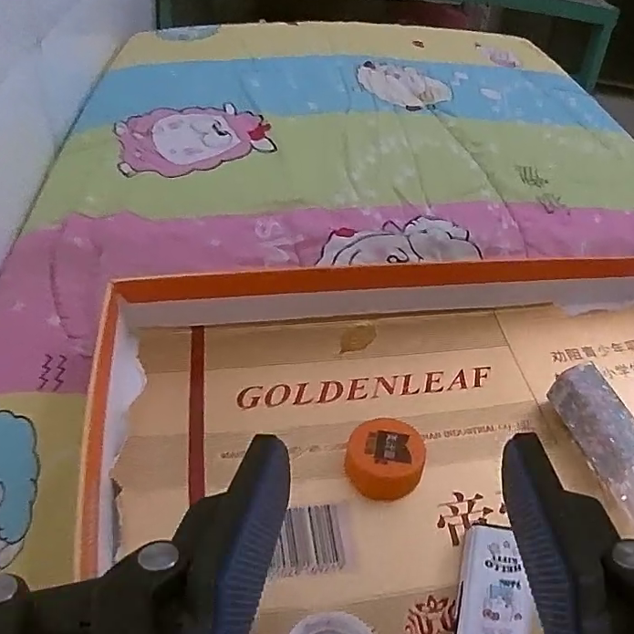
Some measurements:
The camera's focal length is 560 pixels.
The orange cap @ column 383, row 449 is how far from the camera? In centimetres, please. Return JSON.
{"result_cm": 20.1}
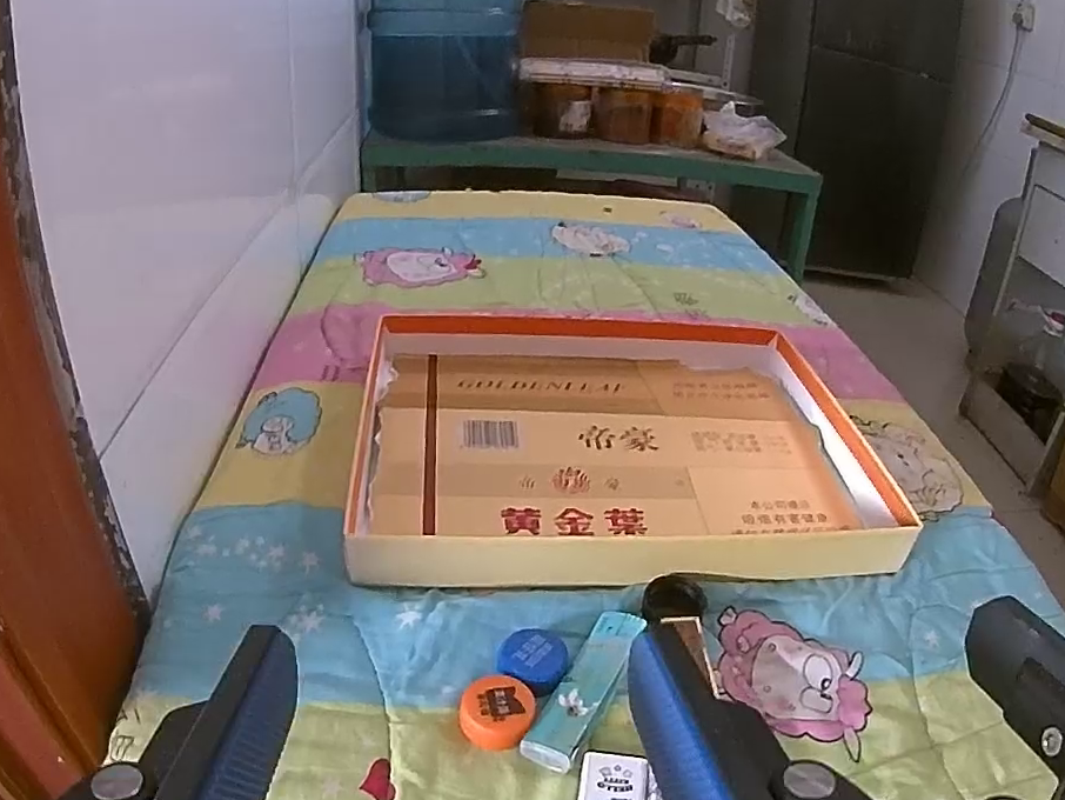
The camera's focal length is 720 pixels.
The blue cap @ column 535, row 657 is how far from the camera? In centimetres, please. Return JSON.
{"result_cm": 29.3}
